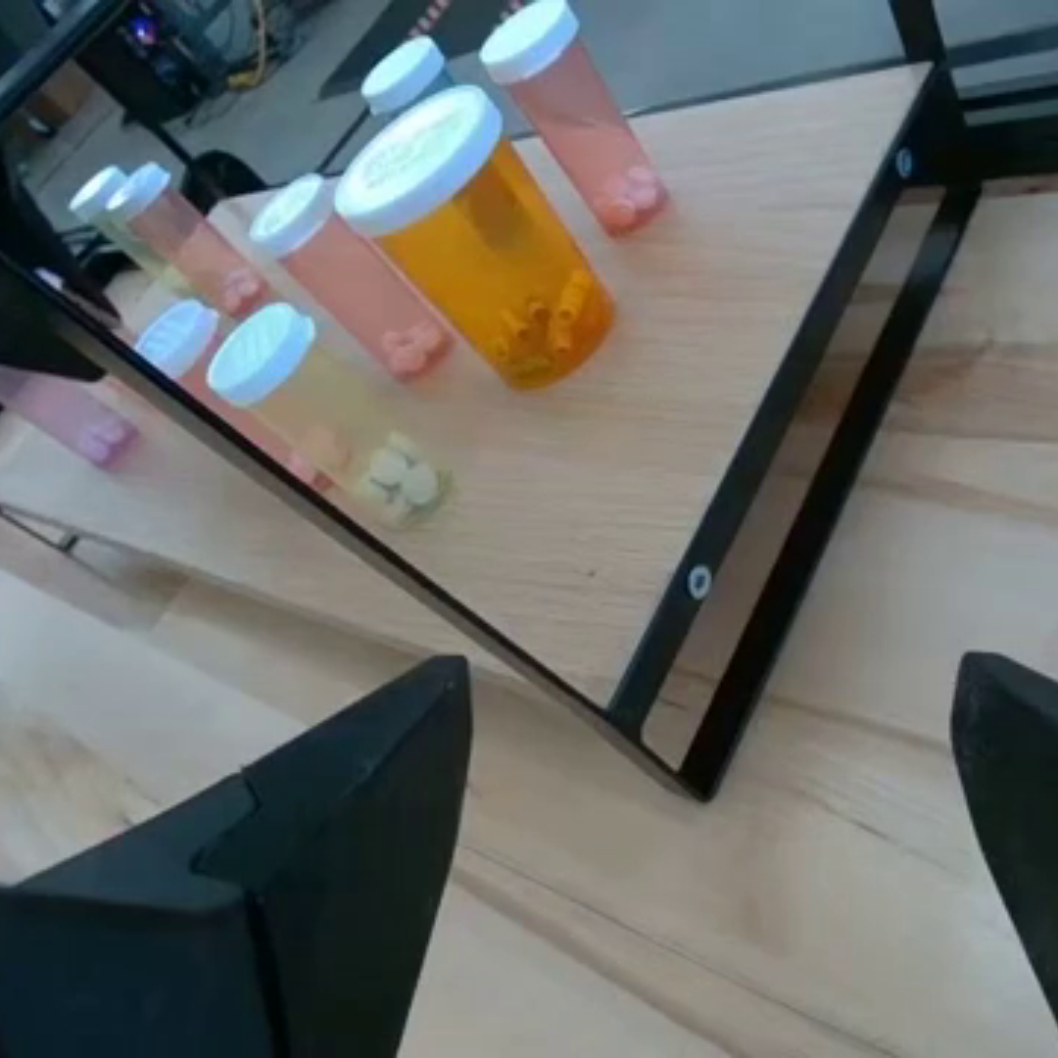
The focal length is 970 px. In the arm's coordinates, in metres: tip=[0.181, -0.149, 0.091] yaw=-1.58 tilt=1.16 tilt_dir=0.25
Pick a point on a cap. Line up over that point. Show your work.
Cap: pixel (424, 157)
Going straight down, the gripper lands at: (964, 963)
Error right in the image: about -0.044 m
Error up in the image: about 0.129 m
Image right, in the arm's axes = (cos(yaw), sin(yaw)) = (cos(-1.58), sin(-1.58)) = (-0.009, -1.000)
Image up, in the arm's axes = (-sin(yaw), cos(yaw)) = (1.000, -0.009)
Move = error right * image right + error up * image up = -0.044 * (-0.009, -1.000) + 0.129 * (1.000, -0.009) = (0.129, 0.043) m
New position = tip + move = (0.181, -0.149) + (0.129, 0.043) = (0.310, -0.106) m
Distance to move = sqrt(0.129^2 + 0.043^2) = 0.136 m
Lined up to begin with (within 0.02 m)? 0.136 >= 0.02, so no
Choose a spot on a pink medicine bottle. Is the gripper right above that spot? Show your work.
Pink medicine bottle: pixel (307, 239)
Going straight down, the gripper lands at: (964, 963)
Error right in the image: about -0.091 m
Error up in the image: about 0.150 m
Image right, in the arm's axes = (cos(yaw), sin(yaw)) = (cos(-1.58), sin(-1.58)) = (-0.009, -1.000)
Image up, in the arm's axes = (-sin(yaw), cos(yaw)) = (1.000, -0.009)
Move = error right * image right + error up * image up = -0.091 * (-0.009, -1.000) + 0.150 * (1.000, -0.009) = (0.151, 0.090) m
New position = tip + move = (0.181, -0.149) + (0.151, 0.090) = (0.332, -0.059) m
Distance to move = sqrt(0.151^2 + 0.090^2) = 0.176 m
Lined up (within 0.02 m)? 0.176 >= 0.02, so no
